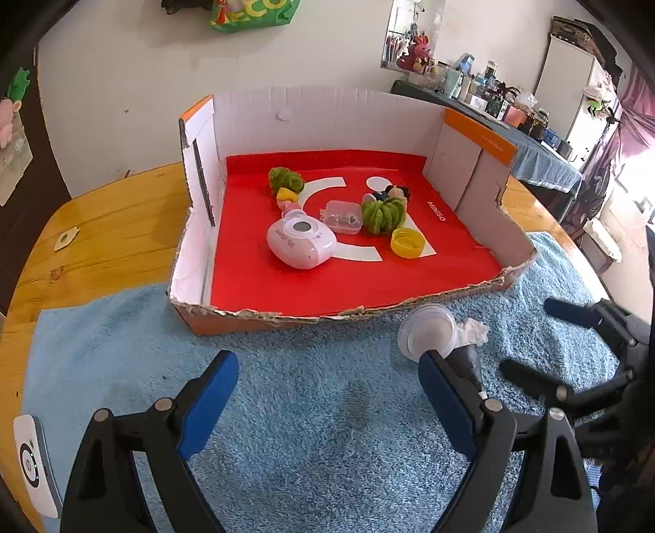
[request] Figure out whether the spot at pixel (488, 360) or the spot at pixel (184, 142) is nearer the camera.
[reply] the spot at pixel (184, 142)
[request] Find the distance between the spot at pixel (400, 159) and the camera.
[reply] 11.3 in
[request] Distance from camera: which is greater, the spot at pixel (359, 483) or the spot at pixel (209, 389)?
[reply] the spot at pixel (359, 483)
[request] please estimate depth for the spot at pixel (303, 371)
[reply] 5.8 in
